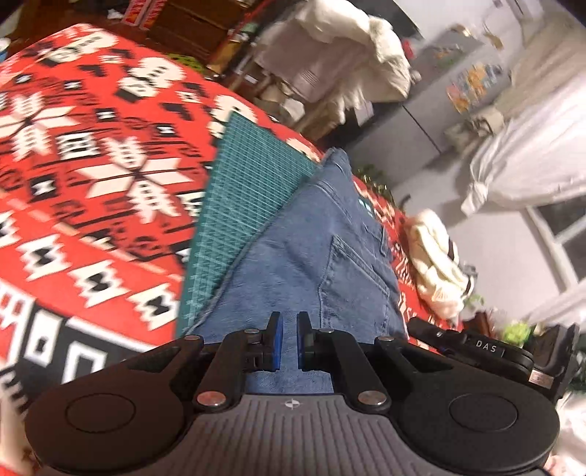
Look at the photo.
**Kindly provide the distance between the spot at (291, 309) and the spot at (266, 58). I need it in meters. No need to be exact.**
0.98 m

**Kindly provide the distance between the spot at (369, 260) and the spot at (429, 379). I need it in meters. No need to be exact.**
0.26 m

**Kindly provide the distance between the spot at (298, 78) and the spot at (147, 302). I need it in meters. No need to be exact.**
0.98 m

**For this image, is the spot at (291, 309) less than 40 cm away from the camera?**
Yep

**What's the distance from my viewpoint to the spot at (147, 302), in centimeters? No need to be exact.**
16 cm

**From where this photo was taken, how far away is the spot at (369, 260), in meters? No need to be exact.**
0.31 m

